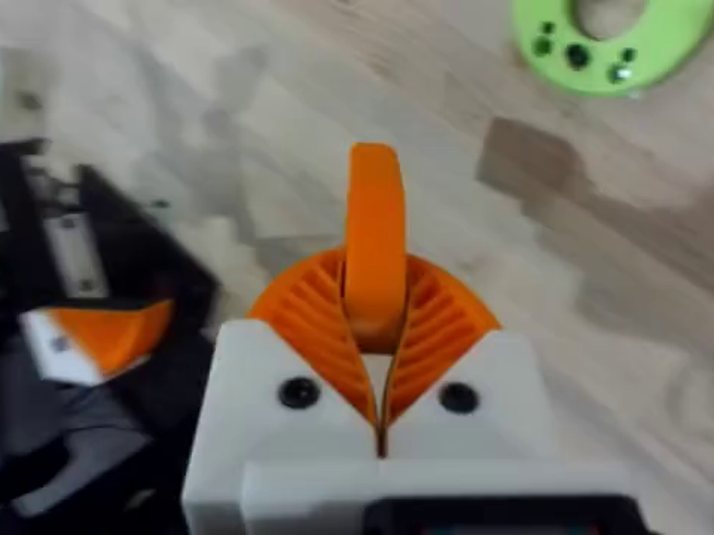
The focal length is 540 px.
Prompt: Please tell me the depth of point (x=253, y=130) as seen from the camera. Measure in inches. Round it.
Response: Around 17 inches

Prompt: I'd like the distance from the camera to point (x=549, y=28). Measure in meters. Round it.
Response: Around 0.27 meters

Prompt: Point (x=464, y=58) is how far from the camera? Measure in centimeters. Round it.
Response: Around 32 centimeters

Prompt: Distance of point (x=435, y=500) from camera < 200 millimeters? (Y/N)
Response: Y

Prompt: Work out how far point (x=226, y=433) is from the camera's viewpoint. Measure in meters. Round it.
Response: Around 0.13 meters

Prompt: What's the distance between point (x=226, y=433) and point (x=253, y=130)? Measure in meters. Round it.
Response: Around 0.33 meters

